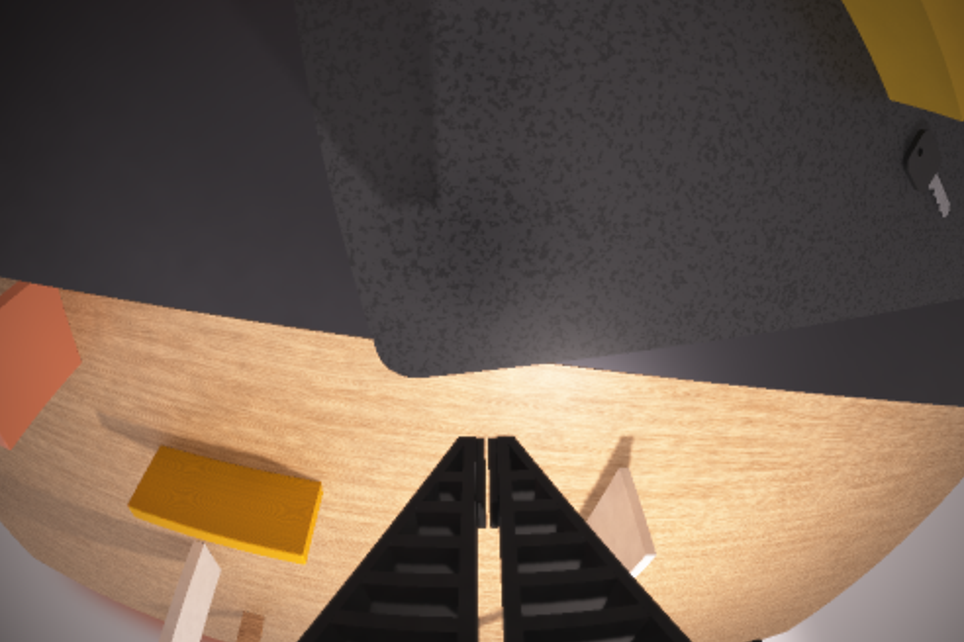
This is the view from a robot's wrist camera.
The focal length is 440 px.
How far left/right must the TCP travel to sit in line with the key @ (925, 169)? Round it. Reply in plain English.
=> 19cm to the right or so.
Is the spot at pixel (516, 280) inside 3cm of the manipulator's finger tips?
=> no
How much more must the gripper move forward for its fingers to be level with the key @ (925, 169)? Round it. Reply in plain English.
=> I'd say 4cm.
